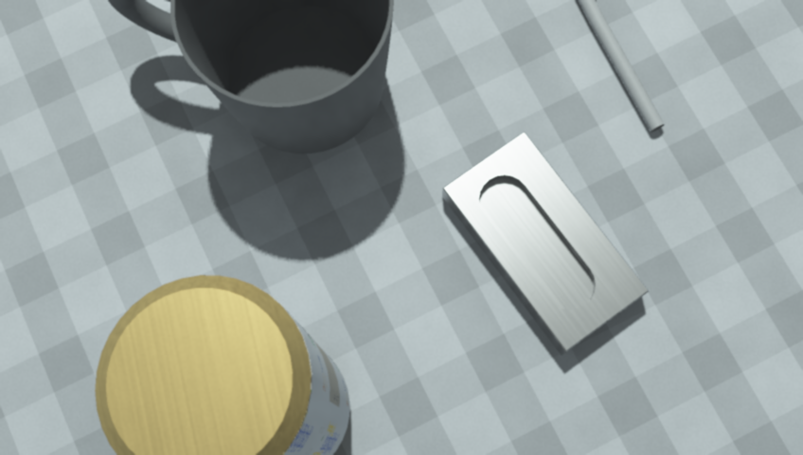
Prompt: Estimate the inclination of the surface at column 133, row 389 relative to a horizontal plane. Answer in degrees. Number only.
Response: 0

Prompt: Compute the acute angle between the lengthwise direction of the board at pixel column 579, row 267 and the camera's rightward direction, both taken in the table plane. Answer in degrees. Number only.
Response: 55

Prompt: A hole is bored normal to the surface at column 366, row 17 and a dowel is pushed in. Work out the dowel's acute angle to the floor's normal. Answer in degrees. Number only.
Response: 84

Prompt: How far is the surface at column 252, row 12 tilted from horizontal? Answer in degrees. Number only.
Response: 84

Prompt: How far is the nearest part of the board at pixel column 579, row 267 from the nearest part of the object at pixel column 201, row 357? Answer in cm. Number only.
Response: 7

